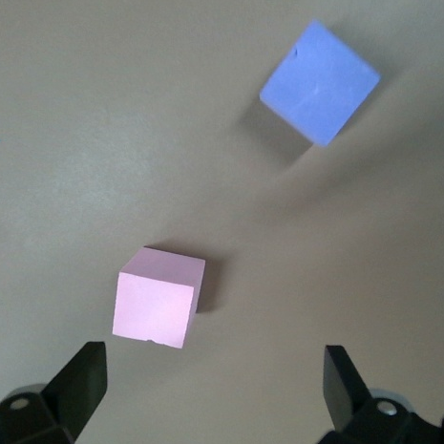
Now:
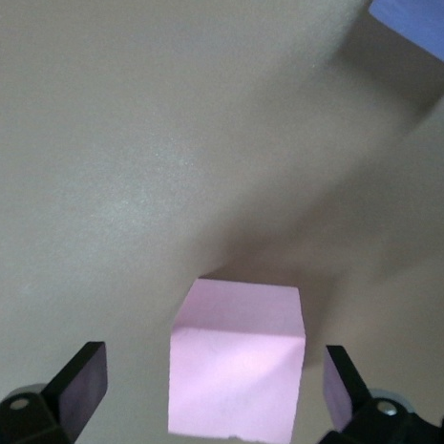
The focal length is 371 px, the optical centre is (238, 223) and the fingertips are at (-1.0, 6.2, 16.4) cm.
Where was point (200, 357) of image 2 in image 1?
[134, 292]
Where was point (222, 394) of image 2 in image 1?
[145, 315]
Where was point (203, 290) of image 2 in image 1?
[144, 254]
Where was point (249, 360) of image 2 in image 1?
[163, 297]
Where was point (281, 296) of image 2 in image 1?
[193, 263]
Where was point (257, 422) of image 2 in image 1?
[164, 333]
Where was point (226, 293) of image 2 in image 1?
[159, 257]
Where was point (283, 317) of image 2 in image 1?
[190, 275]
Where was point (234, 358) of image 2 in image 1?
[154, 294]
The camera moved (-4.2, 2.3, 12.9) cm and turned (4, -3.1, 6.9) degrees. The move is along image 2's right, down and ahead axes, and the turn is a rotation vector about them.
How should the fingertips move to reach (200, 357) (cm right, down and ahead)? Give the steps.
Same point in image 1: (134, 292)
Lens distortion: small
Without the rotation = (134, 292) rotated by (-4, 3.1, -6.9) degrees = (164, 329)
Disparity in x = 164 - 200 = -36 px
Pixels from centre = 164 - 238 = -74 px
Depth = (focal length * move right - pixels from centre * move ahead) / disparity = (371 * (-4.2) - (-74) * 12.9) / (-36) = (-1558.2 - (-954.6)) / (-36) = -603.6 / (-36) = 16.8 cm
Right of the camera = (x - centre x) * depth / focal length = (200 - 238) * 16.8 / 371 = -1.7 cm
Down from the camera = (y - centre y) * depth / focal length = (357 - 223) * 16.8 / 371 = 6.1 cm
From the fingertips = (right, down, depth) - fingertips = (-1.7, 6.1, 16.8) - (-1.0, 6.2, 16.4) = (-0.7, -0.1, 0.4) cm
Is that point where the fingertips would close? yes
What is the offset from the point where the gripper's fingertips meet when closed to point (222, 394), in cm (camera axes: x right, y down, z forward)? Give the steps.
Same point in image 1: (145, 315)
Lens distortion: small
Without the rotation = (145, 315) rotated by (-4, 3.1, -6.9) degrees = (178, 351)
Disparity in x = 178 - 222 = -44 px
Pixels from centre = 178 - 238 = -60 px
Depth = (focal length * move right - pixels from centre * move ahead) / disparity = (371 * (-4.2) - (-60) * 12.9) / (-44) = (-1558.2 - (-774)) / (-44) = -784.2 / (-44) = 17.8 cm
Right of the camera = (x - centre x) * depth / focal length = (222 - 238) * 17.8 / 371 = -0.8 cm
Down from the camera = (y - centre y) * depth / focal length = (394 - 223) * 17.8 / 371 = 8.2 cm
From the fingertips = (right, down, depth) - fingertips = (-0.8, 8.2, 17.8) - (-1.0, 6.2, 16.4) = (0.2, 2.0, 1.4) cm
Is that point where the fingertips would close? no
